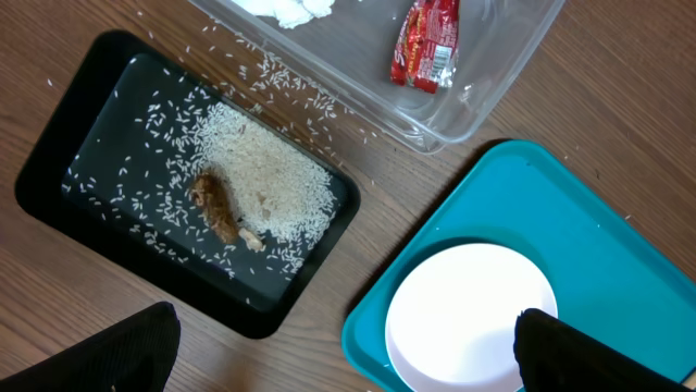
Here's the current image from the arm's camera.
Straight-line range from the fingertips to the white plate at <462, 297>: 32.6 cm.
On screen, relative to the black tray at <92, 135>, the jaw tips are lower.
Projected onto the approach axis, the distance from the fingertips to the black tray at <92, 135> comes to 26.0 cm.
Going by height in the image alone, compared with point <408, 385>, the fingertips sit higher.
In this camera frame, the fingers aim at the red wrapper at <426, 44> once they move up.
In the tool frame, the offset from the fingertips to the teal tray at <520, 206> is 18.3 cm right, 10.3 cm down and 26.5 cm forward.
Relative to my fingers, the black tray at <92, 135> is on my left.
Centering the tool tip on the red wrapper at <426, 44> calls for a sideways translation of 7.0 cm right.
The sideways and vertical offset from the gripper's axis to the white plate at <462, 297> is 12.3 cm right and 19.7 cm down.
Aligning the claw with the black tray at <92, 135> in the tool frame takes 25.0 cm left and 2.3 cm down.
